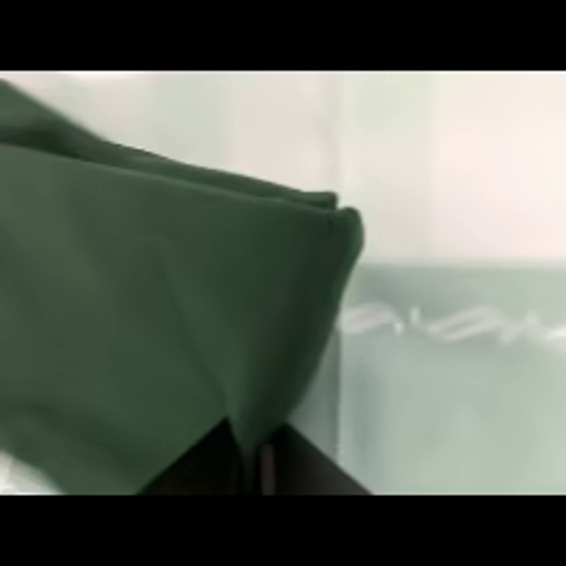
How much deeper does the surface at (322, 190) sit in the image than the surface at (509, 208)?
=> About 3.4 cm
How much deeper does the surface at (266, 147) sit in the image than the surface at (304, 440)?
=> About 6.0 cm
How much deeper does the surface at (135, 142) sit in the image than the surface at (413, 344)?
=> About 6.0 cm
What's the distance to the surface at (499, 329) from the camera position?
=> About 18.9 cm
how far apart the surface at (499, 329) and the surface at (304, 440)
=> About 7.6 cm
